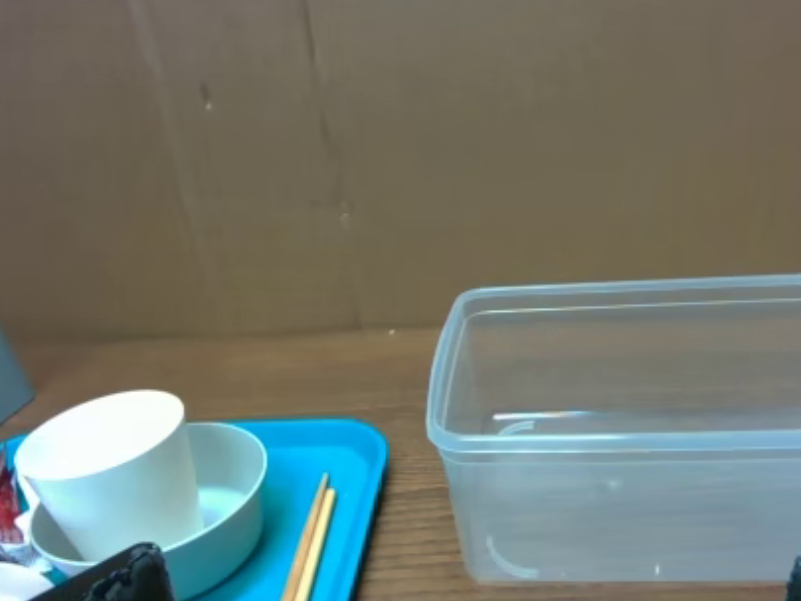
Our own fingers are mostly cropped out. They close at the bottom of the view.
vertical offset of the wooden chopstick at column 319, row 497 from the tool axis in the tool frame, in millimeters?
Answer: It's 180 mm down.
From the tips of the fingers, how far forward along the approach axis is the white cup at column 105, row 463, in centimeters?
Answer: 19.4 cm in the pointing direction.
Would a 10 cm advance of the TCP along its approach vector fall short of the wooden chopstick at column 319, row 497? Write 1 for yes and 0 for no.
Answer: 1
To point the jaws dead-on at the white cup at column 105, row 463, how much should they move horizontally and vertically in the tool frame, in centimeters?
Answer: Go 18.7 cm to the left and 11.6 cm down.
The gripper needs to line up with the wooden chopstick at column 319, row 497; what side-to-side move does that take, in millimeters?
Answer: I'd say 98 mm to the left.
